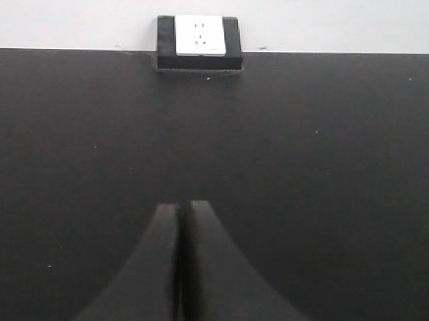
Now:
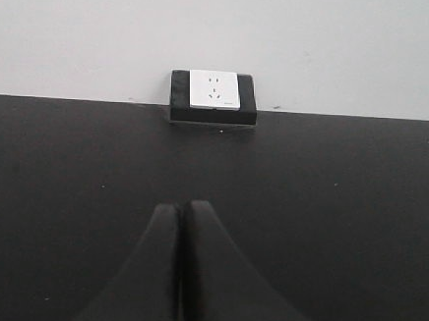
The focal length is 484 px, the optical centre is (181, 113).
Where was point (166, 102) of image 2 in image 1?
[153, 49]
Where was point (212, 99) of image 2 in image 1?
[197, 46]
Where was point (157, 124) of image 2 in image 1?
[145, 73]
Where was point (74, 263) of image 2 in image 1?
[72, 228]
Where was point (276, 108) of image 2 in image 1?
[262, 49]
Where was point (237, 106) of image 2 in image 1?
[223, 52]
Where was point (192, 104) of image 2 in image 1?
[178, 52]
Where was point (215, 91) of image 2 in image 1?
[201, 37]
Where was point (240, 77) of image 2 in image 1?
[225, 20]
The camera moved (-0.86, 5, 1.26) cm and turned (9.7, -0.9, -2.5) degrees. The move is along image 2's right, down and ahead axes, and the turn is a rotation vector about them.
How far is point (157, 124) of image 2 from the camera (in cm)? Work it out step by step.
In image 1: (145, 73)
Lens distortion: small
Without the rotation = (145, 73) rotated by (-9.7, 0.9, 2.5) degrees = (153, 154)
Shift in y = 154 - 124 = 30 px
Pixels from centre = 154 - 113 = 41 px
Depth = (focal length · move down - pixels from centre · move ahead) / shift = (484 · 5 - 41 · 1.26) / 30 = (2420 - 51.66) / 30 = 2368.34 / 30 = 78.9 cm
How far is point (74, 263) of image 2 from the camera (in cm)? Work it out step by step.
In image 1: (72, 228)
Lens distortion: small
Without the rotation = (72, 228) rotated by (-9.7, 0.9, 2.5) degrees = (67, 313)
Shift in y = 313 - 263 = 50 px
Pixels from centre = 313 - 113 = 200 px
Depth = (focal length · move down - pixels from centre · move ahead) / shift = (484 · 5 - 200 · 1.26) / 50 = (2420 - 252) / 50 = 2168 / 50 = 43.4 cm
